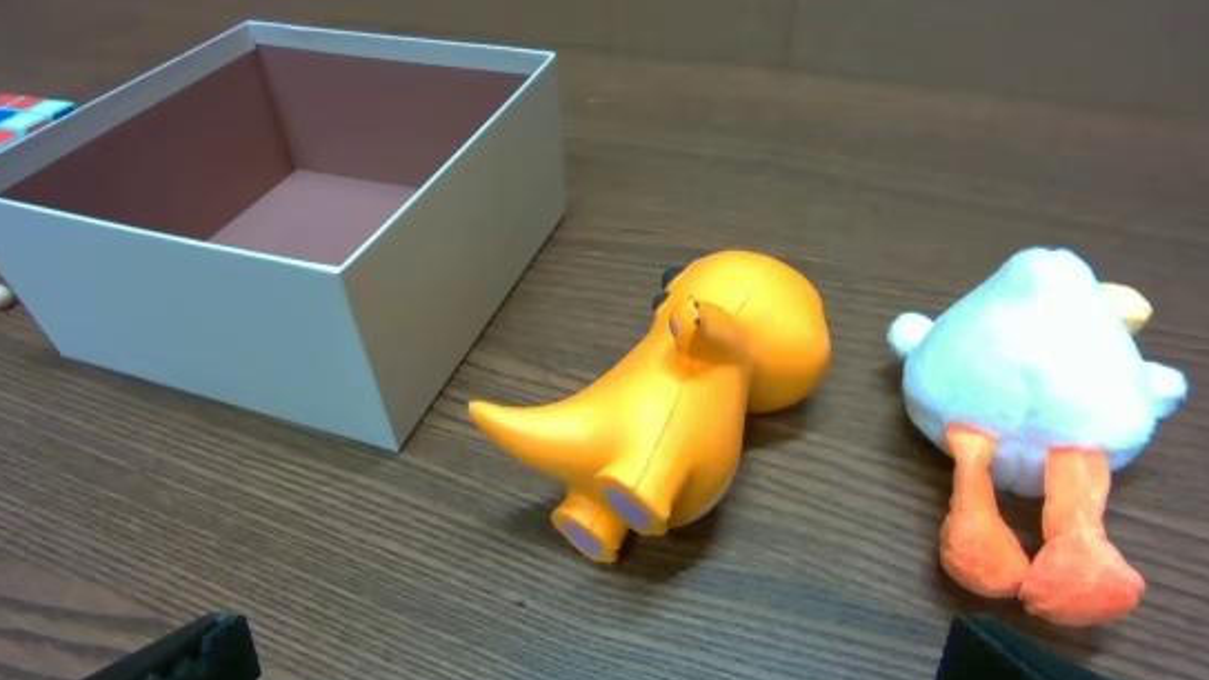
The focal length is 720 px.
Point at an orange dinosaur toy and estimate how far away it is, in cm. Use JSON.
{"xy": [634, 441], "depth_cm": 23.0}
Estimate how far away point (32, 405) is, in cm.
32.2
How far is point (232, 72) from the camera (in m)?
0.40
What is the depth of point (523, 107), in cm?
32.4
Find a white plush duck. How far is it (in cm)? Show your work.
Position in the image: (1041, 398)
Edges: (1013, 259), (1100, 620)
Span in pixels = sqrt((1100 - 1013)^2 + (620 - 259)^2) = 371 px
Real span: about 12.3 cm
Distance = focal length * real span / span in pixels = 720 * 12.3 / 371 = 23.9 cm
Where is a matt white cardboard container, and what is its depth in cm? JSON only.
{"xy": [261, 232], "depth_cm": 41.5}
